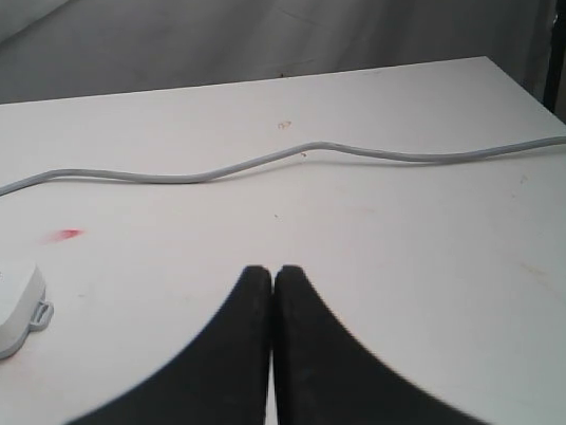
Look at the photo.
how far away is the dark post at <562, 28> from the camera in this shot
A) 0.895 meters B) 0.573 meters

A) 0.895 meters

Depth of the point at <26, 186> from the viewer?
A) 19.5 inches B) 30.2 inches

A) 19.5 inches

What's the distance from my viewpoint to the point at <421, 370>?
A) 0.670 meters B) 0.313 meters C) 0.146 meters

B) 0.313 meters

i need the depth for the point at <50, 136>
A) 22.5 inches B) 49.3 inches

A) 22.5 inches

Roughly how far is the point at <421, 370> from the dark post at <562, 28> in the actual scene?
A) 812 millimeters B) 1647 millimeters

A) 812 millimeters

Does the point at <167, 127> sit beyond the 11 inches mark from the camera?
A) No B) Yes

B) Yes

